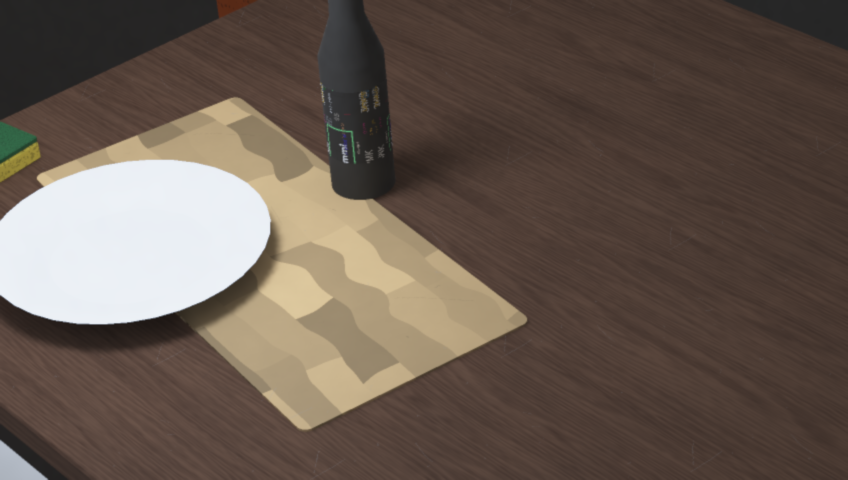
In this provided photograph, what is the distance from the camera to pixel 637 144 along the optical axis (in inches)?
74.47

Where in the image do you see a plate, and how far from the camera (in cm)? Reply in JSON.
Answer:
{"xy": [130, 241], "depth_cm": 180.2}

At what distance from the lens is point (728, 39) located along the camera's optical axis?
2.044 m

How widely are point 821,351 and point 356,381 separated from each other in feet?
1.241

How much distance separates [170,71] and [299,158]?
23.5 cm

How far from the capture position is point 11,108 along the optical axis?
3.708m

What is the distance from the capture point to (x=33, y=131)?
198.4 cm

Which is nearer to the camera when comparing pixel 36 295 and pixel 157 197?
pixel 36 295

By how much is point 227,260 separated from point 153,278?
2.63 inches

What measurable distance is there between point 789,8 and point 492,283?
2250 mm

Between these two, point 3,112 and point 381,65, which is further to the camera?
point 3,112

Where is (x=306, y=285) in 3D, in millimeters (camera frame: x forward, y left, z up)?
(1736, 102, -40)

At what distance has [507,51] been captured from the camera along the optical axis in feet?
6.737

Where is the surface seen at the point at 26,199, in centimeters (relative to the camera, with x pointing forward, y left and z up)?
(183.5, 36.6, 3.7)

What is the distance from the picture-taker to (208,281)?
5.680 ft

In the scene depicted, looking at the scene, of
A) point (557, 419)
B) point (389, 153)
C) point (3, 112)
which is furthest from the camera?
point (3, 112)

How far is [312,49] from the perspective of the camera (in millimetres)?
2084

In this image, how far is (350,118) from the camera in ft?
5.872
